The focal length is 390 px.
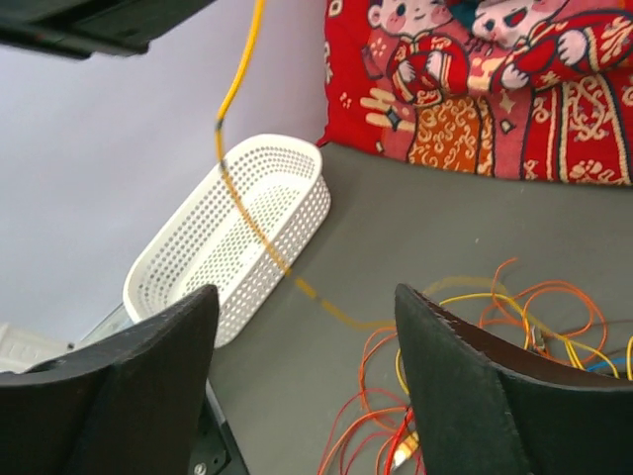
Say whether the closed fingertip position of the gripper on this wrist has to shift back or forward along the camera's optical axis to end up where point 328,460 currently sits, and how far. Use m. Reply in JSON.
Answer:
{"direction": "forward", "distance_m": 0.254}

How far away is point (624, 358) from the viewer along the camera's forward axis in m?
0.330

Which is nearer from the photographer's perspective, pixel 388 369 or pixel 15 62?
pixel 388 369

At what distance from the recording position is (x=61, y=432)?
54mm

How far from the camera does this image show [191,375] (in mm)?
109

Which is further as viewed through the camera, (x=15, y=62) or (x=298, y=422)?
(x=15, y=62)

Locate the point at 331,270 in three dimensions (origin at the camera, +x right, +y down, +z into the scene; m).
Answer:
(0.022, 0.042, 0.543)

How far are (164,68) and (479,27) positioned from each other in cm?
44.3

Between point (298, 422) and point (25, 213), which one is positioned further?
point (25, 213)

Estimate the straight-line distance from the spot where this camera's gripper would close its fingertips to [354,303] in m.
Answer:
0.355

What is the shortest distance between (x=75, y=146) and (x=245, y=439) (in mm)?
481

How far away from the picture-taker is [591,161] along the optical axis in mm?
400

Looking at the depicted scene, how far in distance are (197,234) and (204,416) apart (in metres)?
0.311

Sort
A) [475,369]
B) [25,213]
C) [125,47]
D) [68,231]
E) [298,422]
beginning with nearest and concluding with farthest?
[475,369] < [125,47] < [298,422] < [25,213] < [68,231]

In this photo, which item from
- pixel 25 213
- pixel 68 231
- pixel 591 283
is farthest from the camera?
pixel 68 231

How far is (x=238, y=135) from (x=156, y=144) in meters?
0.143

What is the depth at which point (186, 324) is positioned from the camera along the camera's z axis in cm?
10.5

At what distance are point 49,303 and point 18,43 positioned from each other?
0.716m

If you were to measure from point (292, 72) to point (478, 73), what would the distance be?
1.226 ft

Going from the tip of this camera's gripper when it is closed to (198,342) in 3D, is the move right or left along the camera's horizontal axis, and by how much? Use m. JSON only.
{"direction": "left", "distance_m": 0.031}

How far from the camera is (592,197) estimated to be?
0.422 m

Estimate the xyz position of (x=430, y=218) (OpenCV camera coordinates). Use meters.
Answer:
(0.151, -0.030, 0.511)

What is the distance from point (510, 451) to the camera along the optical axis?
63 millimetres

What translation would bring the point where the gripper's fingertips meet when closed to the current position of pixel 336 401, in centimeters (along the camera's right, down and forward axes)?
(2.7, 16.1, 28.6)

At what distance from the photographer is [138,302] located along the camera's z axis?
23.73 inches

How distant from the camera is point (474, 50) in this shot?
1.385 ft

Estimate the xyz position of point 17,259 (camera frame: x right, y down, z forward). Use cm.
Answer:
(-47.3, 3.0, 60.6)
